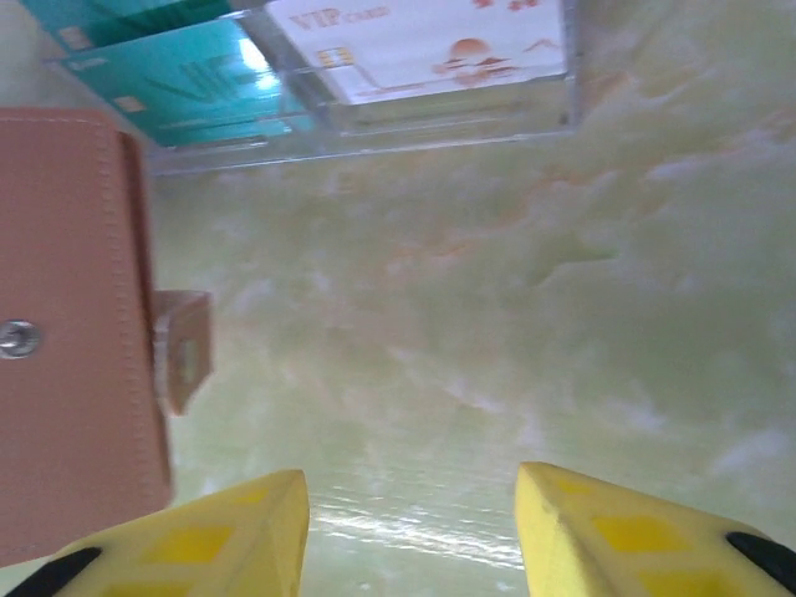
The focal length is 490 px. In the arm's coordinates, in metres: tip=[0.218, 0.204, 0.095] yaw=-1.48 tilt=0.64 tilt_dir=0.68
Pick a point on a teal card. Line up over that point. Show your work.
Teal card: pixel (197, 83)
Going straight down, the gripper lands at: (501, 418)
Gap right in the image ≈ -0.104 m
Gap up in the image ≈ 0.129 m
Image right, in the arm's axes = (cos(yaw), sin(yaw)) = (cos(-1.48), sin(-1.48)) = (0.091, -0.996)
Image up, in the arm's axes = (-sin(yaw), cos(yaw)) = (0.996, 0.091)
Move = gap right × image right + gap up × image up = -0.104 × (0.091, -0.996) + 0.129 × (0.996, 0.091) = (0.119, 0.115) m
Target = tip + move = (0.218, 0.204) + (0.119, 0.115) = (0.337, 0.319) m
Length of the move = √(0.119² + 0.115²) = 0.165 m
Lined up before the move (within 0.02 m)? 0.165 ≥ 0.02, so no
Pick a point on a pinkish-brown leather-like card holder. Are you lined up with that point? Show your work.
Pinkish-brown leather-like card holder: pixel (103, 353)
Going straight down, the gripper lands at: (501, 418)
Gap right in the image ≈ -0.075 m
Gap up in the image ≈ 0.027 m
Image right, in the arm's axes = (cos(yaw), sin(yaw)) = (cos(-1.48), sin(-1.48)) = (0.091, -0.996)
Image up, in the arm's axes = (-sin(yaw), cos(yaw)) = (0.996, 0.091)
Move = gap right × image right + gap up × image up = -0.075 × (0.091, -0.996) + 0.027 × (0.996, 0.091) = (0.020, 0.077) m
Target = tip + move = (0.218, 0.204) + (0.020, 0.077) = (0.238, 0.281) m
Length of the move = √(0.020² + 0.077²) = 0.080 m
Lined up (within 0.02 m)? 0.080 ≥ 0.02, so no
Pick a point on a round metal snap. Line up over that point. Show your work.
Round metal snap: pixel (20, 338)
Going straight down, the gripper lands at: (501, 418)
Gap right in the image ≈ -0.086 m
Gap up in the image ≈ 0.031 m
Image right, in the arm's axes = (cos(yaw), sin(yaw)) = (cos(-1.48), sin(-1.48)) = (0.091, -0.996)
Image up, in the arm's axes = (-sin(yaw), cos(yaw)) = (0.996, 0.091)
Move = gap right × image right + gap up × image up = -0.086 × (0.091, -0.996) + 0.031 × (0.996, 0.091) = (0.023, 0.088) m
Target = tip + move = (0.218, 0.204) + (0.023, 0.088) = (0.241, 0.292) m
Length of the move = √(0.023² + 0.088²) = 0.091 m
Lined up before the move (within 0.02 m)? 0.091 ≥ 0.02, so no
